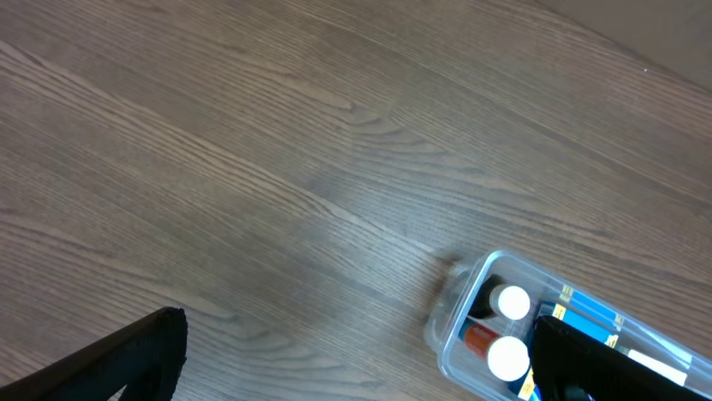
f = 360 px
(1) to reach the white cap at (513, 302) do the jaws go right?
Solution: Yes
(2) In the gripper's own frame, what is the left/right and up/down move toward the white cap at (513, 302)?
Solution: Right: 13.9 centimeters, down: 14.9 centimeters
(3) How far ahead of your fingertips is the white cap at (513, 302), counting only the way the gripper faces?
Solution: 17.8 centimeters
